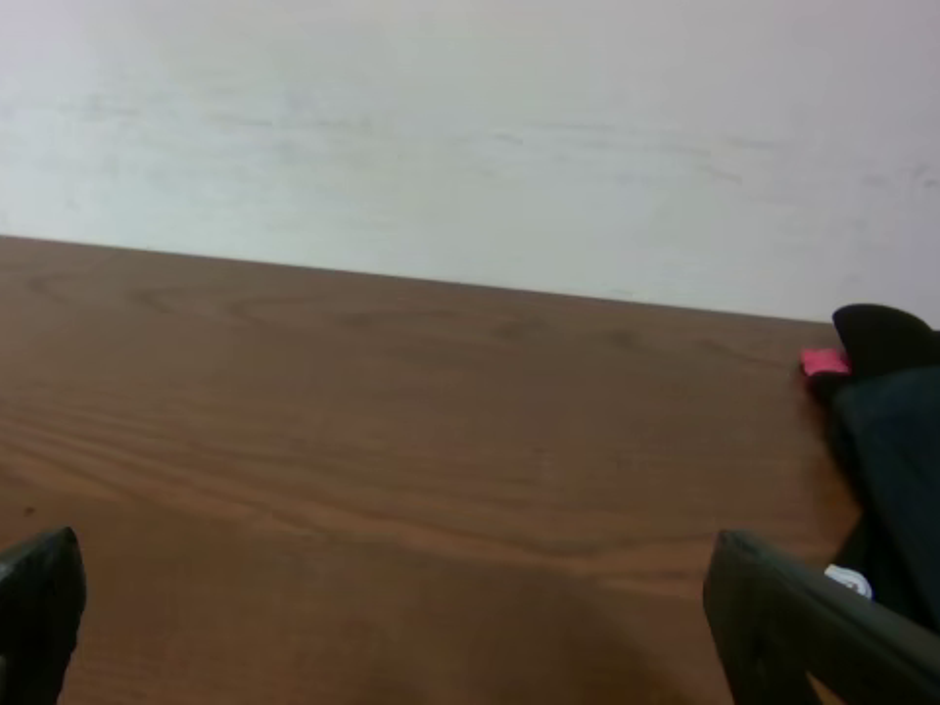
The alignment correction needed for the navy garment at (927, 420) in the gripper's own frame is 0.329 m to the right and 0.130 m down.
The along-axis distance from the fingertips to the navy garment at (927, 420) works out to 0.266 m.
